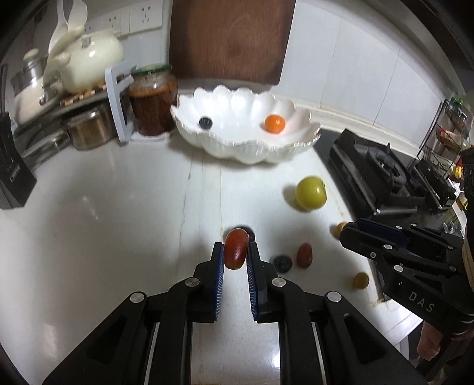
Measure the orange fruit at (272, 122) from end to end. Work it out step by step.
Actual size ~ 4.6 cm
Opposite edges: (264, 119), (284, 128)
Size in pixels = sqrt((284 - 264)**2 + (128 - 119)**2) = 22 px
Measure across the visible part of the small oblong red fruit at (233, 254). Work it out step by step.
Actual size ~ 2.9 cm
Opposite edges: (230, 269), (239, 228)
Size in pixels = sqrt((239 - 230)**2 + (269 - 228)**2) = 42 px
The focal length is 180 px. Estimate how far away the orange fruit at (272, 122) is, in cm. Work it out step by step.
Depth = focal length * actual size / size in pixels = 180 * 4.6 / 22 = 37.6 cm
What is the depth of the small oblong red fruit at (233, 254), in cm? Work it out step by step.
Depth = focal length * actual size / size in pixels = 180 * 2.9 / 42 = 12.4 cm
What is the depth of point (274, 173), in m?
0.30
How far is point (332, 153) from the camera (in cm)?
36.4
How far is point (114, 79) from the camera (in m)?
0.21
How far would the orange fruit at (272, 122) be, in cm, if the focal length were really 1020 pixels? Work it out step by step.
Depth = focal length * actual size / size in pixels = 1020 * 4.6 / 22 = 213.3 cm
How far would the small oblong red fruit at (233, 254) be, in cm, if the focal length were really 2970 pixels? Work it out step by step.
Depth = focal length * actual size / size in pixels = 2970 * 2.9 / 42 = 205.1 cm
